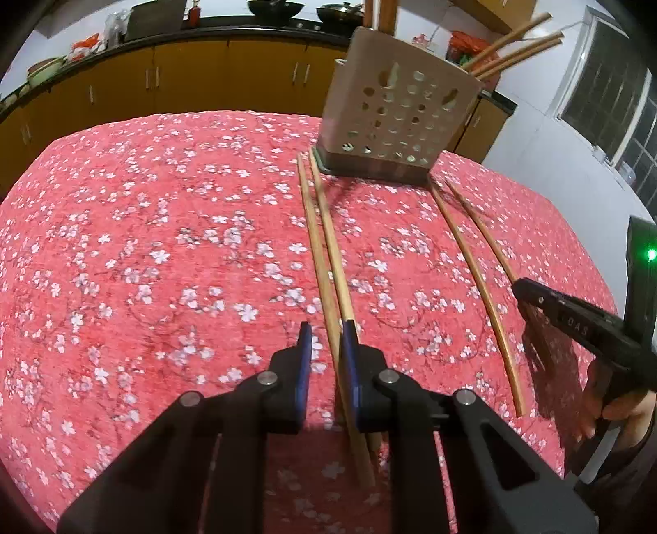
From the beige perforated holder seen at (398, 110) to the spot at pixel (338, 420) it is 230 millimetres.
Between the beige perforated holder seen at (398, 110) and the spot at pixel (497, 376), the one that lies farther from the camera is the beige perforated holder seen at (398, 110).
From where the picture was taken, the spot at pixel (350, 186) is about 225 millimetres away.
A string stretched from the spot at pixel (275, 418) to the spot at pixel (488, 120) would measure 2030 millimetres.
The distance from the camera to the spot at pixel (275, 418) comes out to 64 millimetres.
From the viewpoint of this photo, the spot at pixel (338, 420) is 105 millimetres away.
